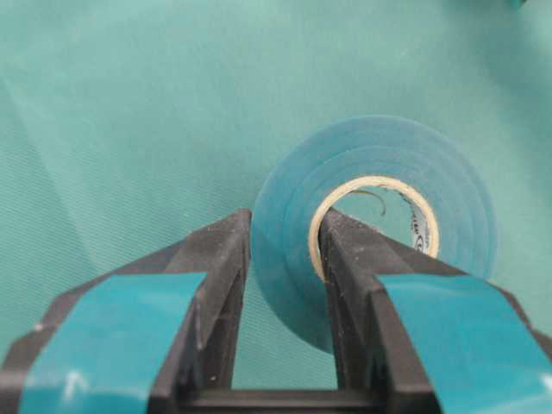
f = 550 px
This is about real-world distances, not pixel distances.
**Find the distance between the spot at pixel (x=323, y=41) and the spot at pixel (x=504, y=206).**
10.6cm

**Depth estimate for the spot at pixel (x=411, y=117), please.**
23.8cm

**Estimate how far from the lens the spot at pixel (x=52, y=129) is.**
24.5cm

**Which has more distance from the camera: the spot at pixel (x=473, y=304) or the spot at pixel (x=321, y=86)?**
The spot at pixel (x=321, y=86)

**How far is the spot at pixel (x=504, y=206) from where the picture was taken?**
23.4cm

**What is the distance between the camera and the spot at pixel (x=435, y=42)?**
23.8cm

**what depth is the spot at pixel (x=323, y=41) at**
24.1cm

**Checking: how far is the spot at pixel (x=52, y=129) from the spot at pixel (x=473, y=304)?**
20.9cm

